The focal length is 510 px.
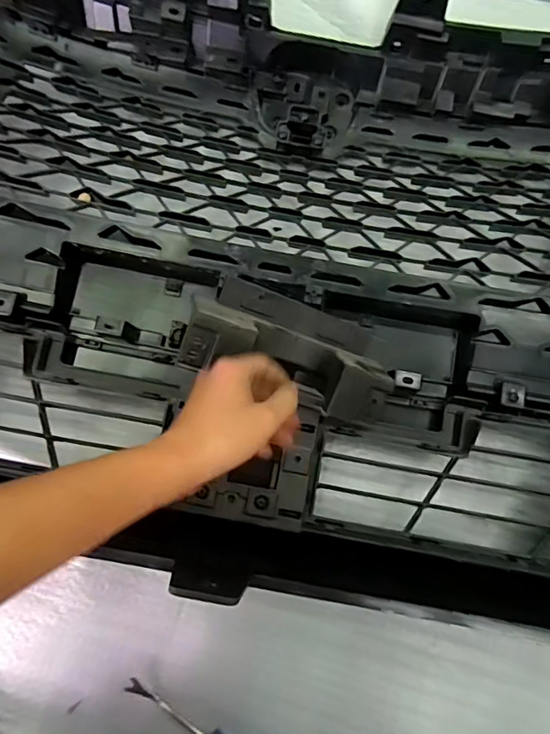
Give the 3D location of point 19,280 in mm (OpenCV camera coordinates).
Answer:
(-264, -91, 528)

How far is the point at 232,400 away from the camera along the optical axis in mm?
383

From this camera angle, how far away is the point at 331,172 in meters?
0.614

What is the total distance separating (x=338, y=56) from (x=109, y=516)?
23.47 inches

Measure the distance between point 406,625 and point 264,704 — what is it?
0.171 m

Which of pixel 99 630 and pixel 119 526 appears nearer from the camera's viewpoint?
pixel 119 526

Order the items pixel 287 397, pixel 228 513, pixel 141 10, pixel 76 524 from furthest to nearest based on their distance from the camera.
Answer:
pixel 141 10, pixel 228 513, pixel 287 397, pixel 76 524

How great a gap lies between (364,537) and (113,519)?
28.3 centimetres

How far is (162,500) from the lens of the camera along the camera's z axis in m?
0.360

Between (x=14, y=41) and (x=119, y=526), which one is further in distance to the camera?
(x=14, y=41)

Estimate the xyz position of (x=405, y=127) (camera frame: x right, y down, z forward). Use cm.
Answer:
(16.6, -30.6, 62.9)

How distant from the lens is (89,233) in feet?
1.767

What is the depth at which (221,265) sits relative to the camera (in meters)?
0.544

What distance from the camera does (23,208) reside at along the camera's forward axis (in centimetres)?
53.6

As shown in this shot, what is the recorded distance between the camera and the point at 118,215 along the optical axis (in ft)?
1.793

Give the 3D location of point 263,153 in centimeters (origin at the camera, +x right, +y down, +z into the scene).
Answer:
(-1.4, -26.8, 62.5)

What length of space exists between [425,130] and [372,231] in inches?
7.21

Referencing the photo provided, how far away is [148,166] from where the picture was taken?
1.919 feet

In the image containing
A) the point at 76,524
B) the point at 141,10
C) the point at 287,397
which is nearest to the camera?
the point at 76,524

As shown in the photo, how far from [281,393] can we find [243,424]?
0.146 ft

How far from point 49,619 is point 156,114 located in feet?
1.936

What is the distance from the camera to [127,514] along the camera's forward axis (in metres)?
0.348

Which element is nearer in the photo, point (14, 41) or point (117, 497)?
point (117, 497)
